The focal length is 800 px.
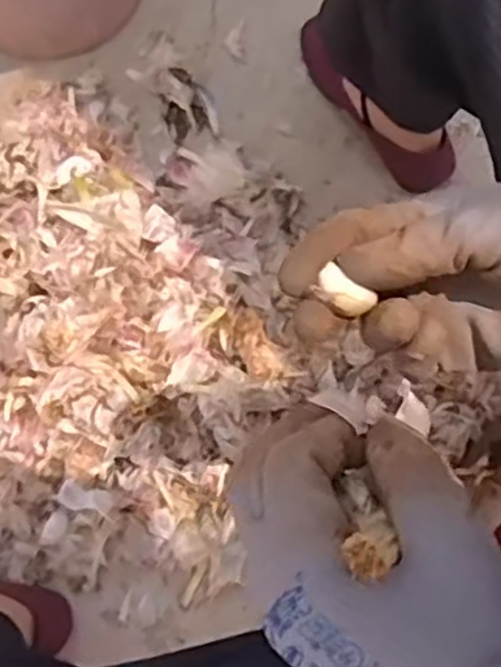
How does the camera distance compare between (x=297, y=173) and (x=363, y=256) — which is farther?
(x=297, y=173)

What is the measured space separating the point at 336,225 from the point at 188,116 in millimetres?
579

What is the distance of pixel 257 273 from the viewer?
806 millimetres

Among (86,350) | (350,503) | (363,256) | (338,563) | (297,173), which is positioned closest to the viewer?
(338,563)

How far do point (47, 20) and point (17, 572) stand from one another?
53.9cm

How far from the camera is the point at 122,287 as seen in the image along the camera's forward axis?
768 millimetres

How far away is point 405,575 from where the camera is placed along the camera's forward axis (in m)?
0.235

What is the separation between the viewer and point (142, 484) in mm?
764

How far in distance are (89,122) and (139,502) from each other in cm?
40.2

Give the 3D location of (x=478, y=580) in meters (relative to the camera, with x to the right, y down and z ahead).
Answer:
(0.066, 0.071, 0.235)

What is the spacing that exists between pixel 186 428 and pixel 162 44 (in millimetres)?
449

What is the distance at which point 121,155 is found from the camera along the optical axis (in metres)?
0.856

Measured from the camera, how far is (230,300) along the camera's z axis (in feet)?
2.623

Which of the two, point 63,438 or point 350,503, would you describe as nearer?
point 350,503

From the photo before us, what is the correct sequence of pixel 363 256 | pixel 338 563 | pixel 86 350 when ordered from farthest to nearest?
pixel 86 350 > pixel 363 256 > pixel 338 563

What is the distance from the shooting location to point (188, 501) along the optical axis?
2.583 ft

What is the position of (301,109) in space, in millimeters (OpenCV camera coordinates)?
(57, -250, 877)

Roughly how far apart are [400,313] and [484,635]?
0.119 meters

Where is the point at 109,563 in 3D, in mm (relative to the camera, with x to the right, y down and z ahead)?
(-133, 217, 772)

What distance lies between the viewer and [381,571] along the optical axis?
233 mm

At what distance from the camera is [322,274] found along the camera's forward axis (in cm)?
31.9

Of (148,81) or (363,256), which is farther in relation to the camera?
(148,81)

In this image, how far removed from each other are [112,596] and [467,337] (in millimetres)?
548
